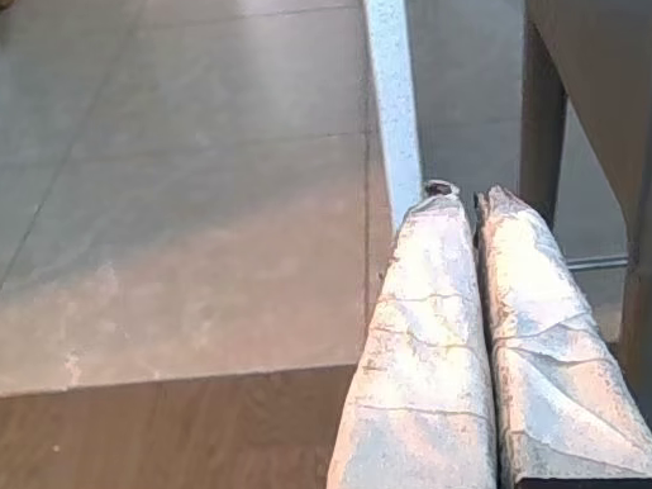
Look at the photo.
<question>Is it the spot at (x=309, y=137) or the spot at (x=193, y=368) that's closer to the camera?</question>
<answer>The spot at (x=193, y=368)</answer>
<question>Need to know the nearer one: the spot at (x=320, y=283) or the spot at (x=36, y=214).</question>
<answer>The spot at (x=320, y=283)</answer>
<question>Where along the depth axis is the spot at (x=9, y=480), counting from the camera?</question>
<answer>About 1.09 m</answer>
